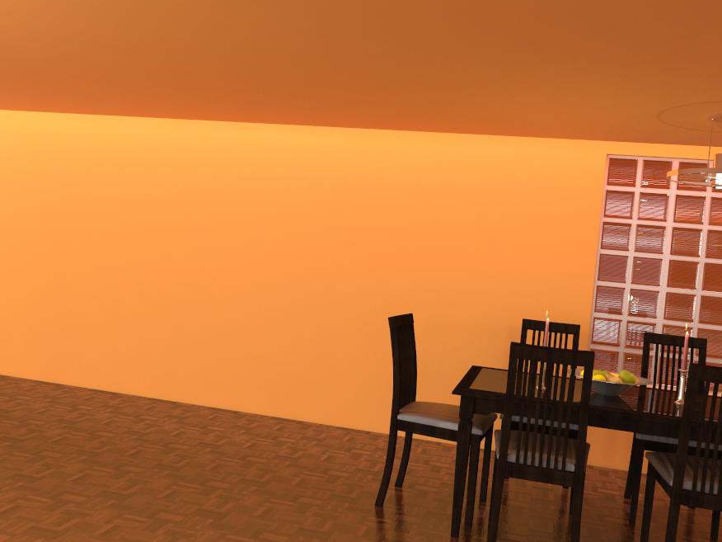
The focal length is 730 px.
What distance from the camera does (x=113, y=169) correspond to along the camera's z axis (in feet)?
15.6

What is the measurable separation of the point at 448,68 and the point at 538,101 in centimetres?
55

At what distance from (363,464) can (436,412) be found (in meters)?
0.77

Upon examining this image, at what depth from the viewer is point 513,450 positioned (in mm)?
2596

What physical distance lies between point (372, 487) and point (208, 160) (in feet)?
7.63

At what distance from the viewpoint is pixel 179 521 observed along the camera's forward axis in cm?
273

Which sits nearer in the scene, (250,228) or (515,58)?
(515,58)

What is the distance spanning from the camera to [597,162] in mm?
4010

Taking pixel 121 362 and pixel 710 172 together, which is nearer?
pixel 710 172

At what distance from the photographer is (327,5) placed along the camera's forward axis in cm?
196

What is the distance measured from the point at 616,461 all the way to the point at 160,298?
9.52 ft

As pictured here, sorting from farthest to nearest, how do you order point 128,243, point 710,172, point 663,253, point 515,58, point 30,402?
point 128,243 > point 30,402 > point 663,253 > point 710,172 > point 515,58

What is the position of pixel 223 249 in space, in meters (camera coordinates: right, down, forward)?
(-0.86, -0.13, 4.57)

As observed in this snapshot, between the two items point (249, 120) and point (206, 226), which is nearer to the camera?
point (249, 120)

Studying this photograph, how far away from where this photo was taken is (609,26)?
191cm

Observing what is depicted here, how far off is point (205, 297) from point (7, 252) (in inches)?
58.8

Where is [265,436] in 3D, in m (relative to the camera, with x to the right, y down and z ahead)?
(-0.52, 0.91, 4.02)

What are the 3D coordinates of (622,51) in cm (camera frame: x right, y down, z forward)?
(76, -64, 212)

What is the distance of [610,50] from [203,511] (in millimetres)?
2193

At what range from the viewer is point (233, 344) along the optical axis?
15.0 feet

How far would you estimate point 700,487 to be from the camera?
241 cm

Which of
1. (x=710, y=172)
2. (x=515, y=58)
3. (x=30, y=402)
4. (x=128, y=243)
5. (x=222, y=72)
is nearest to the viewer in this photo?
(x=515, y=58)

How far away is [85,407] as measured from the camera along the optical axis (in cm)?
429
